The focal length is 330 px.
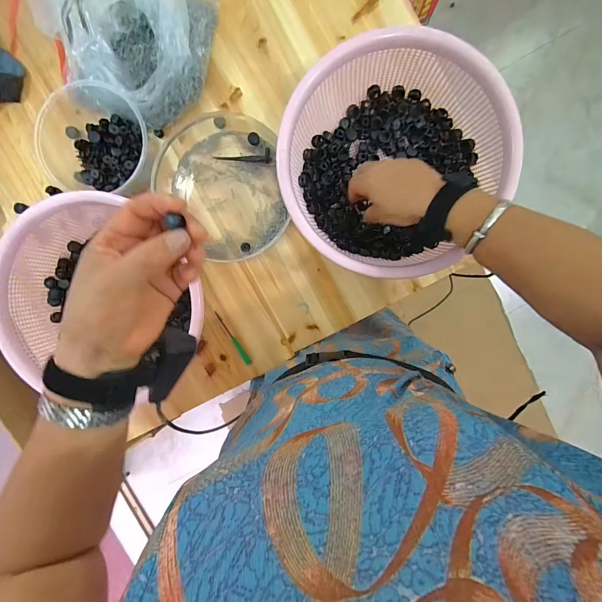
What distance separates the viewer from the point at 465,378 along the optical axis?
1.573 metres

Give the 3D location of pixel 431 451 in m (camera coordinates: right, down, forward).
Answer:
(0.070, 0.081, 0.177)

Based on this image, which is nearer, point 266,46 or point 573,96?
point 266,46

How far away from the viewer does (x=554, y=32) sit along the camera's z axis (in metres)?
1.074

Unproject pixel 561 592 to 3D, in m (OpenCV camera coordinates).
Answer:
(0.096, 0.108, 0.121)

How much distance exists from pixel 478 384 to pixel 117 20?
1698 millimetres

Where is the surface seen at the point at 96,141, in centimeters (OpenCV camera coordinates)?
(-29.4, -22.9, 47.1)

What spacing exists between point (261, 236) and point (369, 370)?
0.876 ft

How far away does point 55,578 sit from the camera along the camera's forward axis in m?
0.232

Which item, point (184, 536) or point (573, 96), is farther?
point (573, 96)

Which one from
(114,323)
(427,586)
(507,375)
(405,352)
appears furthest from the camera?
(507,375)

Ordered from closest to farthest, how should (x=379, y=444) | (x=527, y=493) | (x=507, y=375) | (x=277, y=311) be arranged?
(x=527, y=493), (x=379, y=444), (x=277, y=311), (x=507, y=375)

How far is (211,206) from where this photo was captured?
50.3cm

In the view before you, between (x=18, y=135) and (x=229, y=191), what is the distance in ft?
1.149

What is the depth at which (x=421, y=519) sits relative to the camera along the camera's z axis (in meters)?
0.149

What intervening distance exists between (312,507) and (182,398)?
0.430 m

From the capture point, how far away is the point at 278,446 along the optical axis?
0.710 ft

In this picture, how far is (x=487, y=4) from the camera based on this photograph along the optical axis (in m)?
1.163

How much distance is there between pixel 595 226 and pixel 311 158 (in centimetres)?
135.2

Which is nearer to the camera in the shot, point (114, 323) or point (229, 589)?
point (229, 589)

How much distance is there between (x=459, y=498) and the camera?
154mm

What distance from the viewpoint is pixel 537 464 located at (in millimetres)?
177

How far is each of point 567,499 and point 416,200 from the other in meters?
0.267
